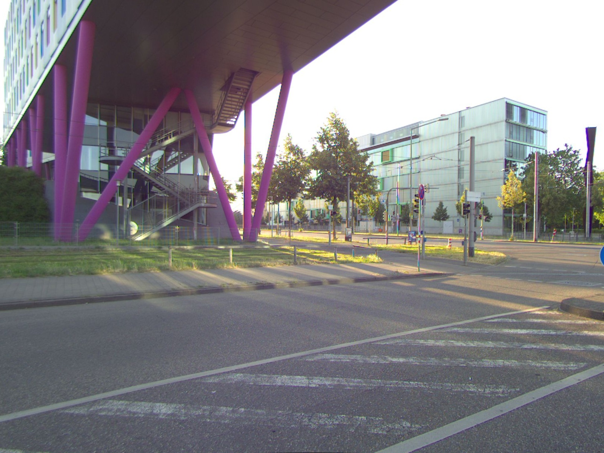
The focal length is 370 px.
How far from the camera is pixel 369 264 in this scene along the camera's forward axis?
14865 mm

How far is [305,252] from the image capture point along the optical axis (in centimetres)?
2000

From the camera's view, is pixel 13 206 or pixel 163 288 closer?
pixel 163 288

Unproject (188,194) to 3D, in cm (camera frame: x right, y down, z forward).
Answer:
(-945, -256, 3136)

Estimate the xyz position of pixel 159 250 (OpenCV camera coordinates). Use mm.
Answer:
(-7835, 1260, 20788)

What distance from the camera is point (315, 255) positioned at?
19.0 meters

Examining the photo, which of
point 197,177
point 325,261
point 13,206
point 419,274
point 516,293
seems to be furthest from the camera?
point 197,177

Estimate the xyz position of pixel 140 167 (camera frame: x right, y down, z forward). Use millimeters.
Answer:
(-13249, -4622, 31053)

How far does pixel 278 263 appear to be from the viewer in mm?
14005

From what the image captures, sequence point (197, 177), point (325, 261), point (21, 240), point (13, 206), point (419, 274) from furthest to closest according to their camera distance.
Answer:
point (197, 177) > point (13, 206) > point (21, 240) > point (325, 261) > point (419, 274)

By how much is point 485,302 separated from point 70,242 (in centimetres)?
2335

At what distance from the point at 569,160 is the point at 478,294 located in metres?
72.3

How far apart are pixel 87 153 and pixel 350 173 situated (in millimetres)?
25059

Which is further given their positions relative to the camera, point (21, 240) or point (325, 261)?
point (21, 240)

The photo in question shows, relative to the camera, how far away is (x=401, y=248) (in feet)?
78.3

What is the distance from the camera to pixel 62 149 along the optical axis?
26.4 m

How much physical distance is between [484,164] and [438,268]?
70.1 m

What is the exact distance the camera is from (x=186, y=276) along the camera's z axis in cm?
1086

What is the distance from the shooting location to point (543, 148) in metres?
68.2

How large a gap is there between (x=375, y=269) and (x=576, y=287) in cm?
593

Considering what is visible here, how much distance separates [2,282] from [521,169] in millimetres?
81014

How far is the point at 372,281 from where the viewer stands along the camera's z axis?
10950 millimetres

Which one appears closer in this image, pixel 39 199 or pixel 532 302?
pixel 532 302
